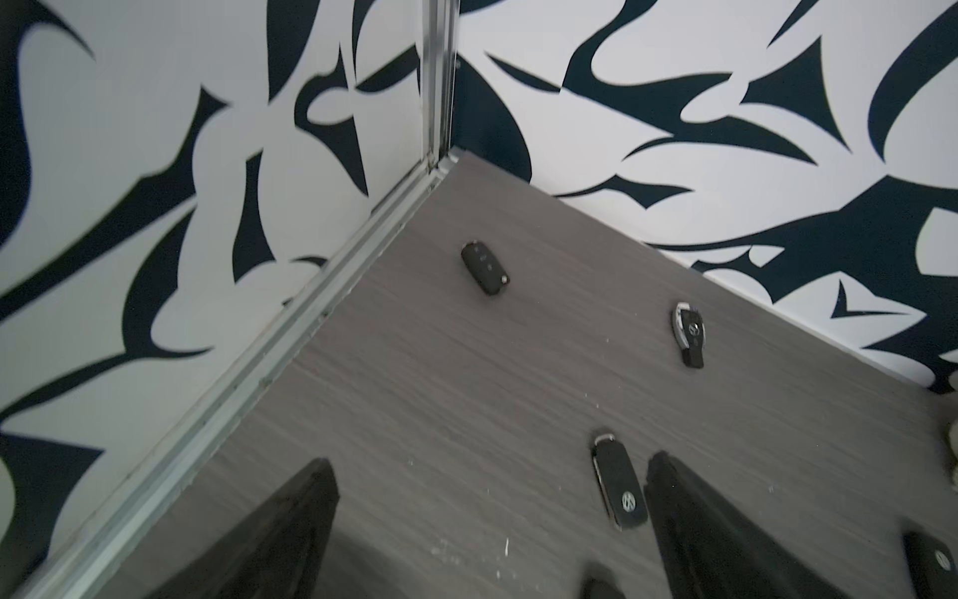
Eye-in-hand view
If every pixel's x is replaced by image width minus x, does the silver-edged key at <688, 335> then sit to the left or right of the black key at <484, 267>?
Left.
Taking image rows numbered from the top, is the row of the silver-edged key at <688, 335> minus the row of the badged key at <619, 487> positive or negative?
Negative.
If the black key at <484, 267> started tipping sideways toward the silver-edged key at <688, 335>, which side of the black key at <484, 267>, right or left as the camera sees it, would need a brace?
Right.
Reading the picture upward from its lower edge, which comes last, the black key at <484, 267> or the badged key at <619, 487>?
The black key.
